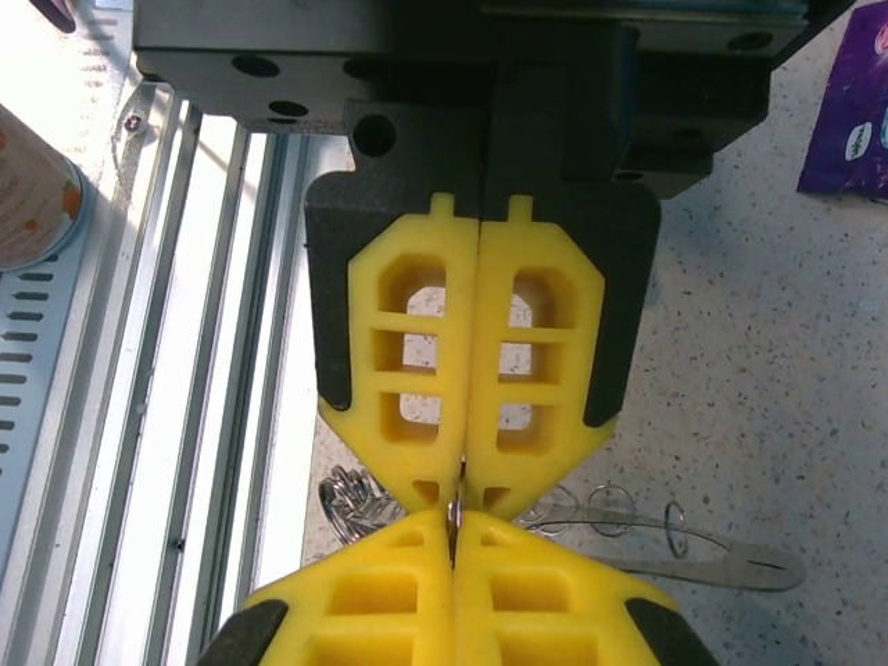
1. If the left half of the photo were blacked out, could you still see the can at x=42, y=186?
No
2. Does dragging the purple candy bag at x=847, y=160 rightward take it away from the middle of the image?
Yes
